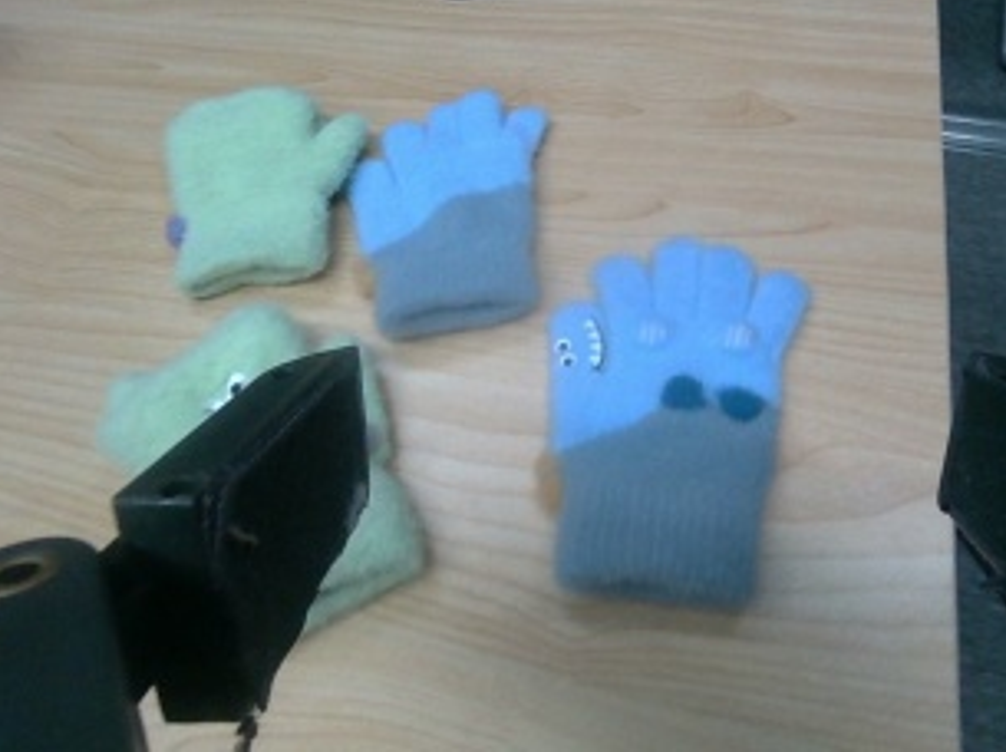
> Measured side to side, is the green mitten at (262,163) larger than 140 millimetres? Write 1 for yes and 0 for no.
0
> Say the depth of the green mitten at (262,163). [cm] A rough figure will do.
29
